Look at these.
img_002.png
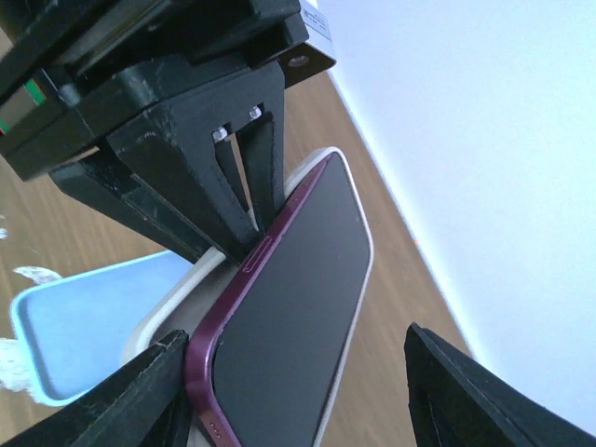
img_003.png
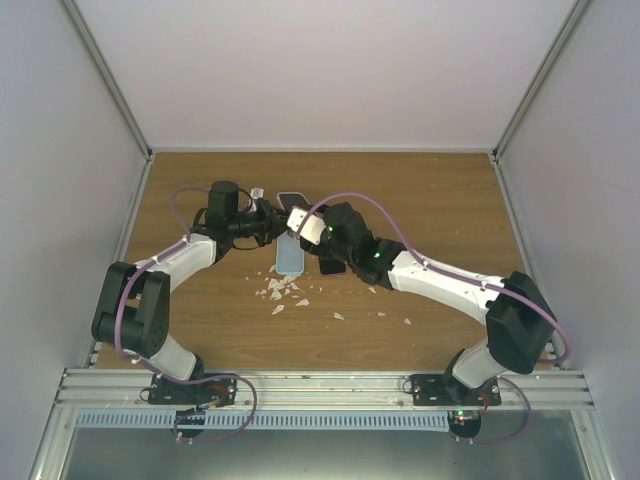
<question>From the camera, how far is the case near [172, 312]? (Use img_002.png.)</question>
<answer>Around 9.5 cm.</answer>
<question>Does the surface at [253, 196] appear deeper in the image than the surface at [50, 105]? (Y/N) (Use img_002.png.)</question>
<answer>Y</answer>
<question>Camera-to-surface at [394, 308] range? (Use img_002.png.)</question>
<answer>Looks like 43.8 cm.</answer>
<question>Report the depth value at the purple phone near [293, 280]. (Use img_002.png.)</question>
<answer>About 12.3 cm from the camera.</answer>
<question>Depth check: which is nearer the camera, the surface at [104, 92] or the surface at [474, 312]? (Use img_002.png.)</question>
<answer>The surface at [104, 92] sits closer.</answer>
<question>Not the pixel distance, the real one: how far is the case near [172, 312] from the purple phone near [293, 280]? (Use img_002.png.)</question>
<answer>Estimated: 4.2 cm.</answer>
